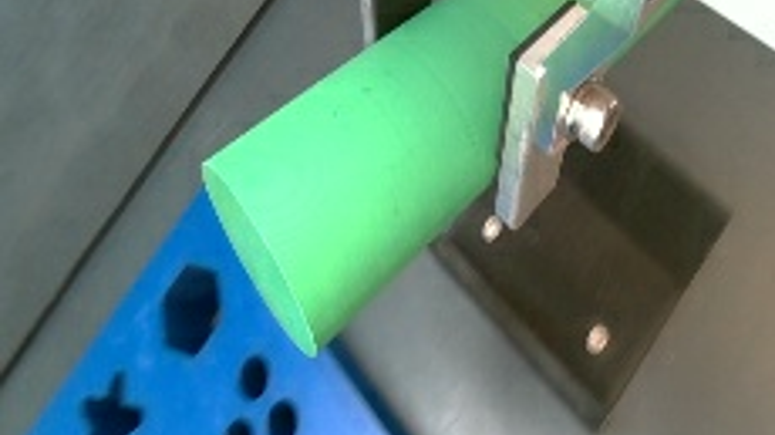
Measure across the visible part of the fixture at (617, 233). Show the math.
True size ≈ 10.8 cm
Endpoints: (514, 338), (678, 173)
Size in the image = √((678 - 514)² + (338 - 173)²) = 233 px
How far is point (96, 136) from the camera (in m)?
0.382
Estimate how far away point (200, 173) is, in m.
0.392
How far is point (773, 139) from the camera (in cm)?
29.5
